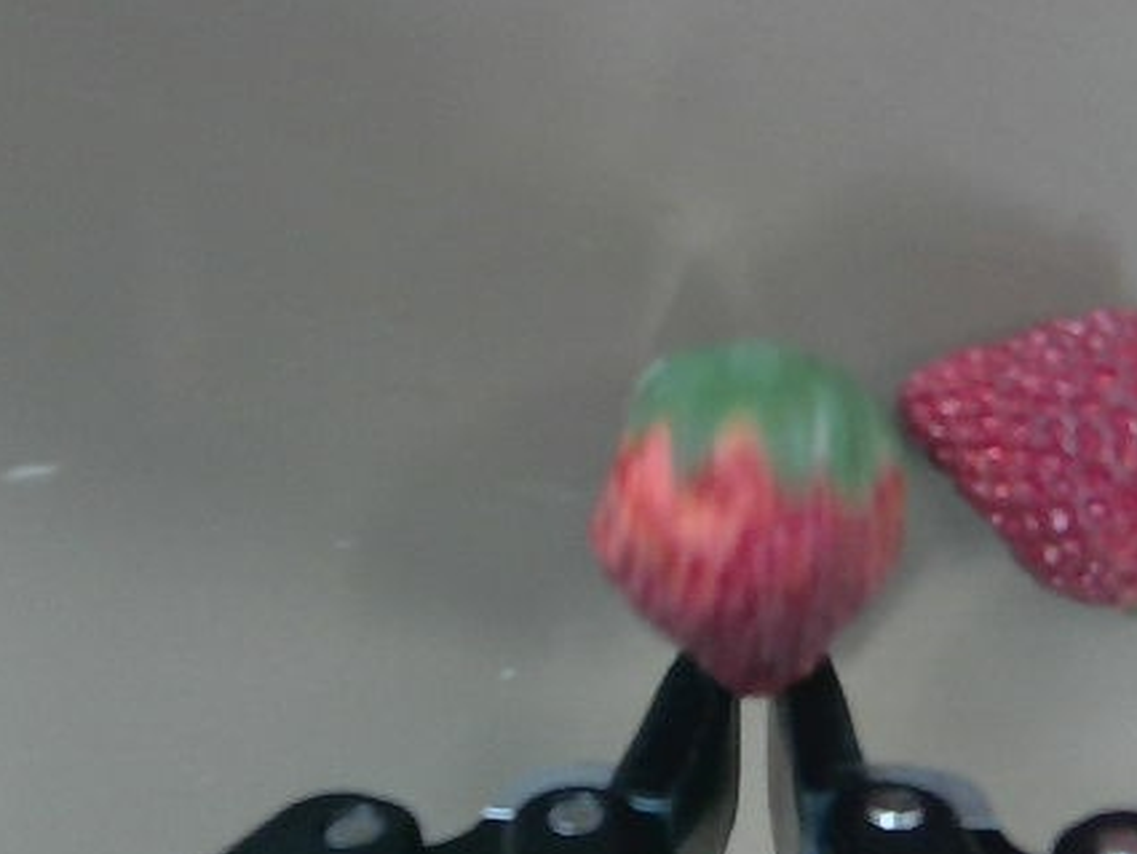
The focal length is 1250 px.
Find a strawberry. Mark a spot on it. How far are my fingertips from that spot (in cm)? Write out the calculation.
Where the fingertips would meet: pixel (739, 723), depth ≈ 15.9 cm
Strawberry: pixel (750, 501), depth ≈ 12.1 cm
Ahead = object depth - fingertip depth = 12.1 - 15.9 = -3.8 cm
Right of the fingertips ≈ -0.2 cm
Down from the fingertips ≈ -3.1 cm
Straight-line distance = √(ahead² + right² + down²) = √((-3.8)² + (-0.2)² + (-3.1)²) = 4.9 cm
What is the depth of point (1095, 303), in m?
0.140
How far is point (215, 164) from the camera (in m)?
0.124
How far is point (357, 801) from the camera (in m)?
0.113
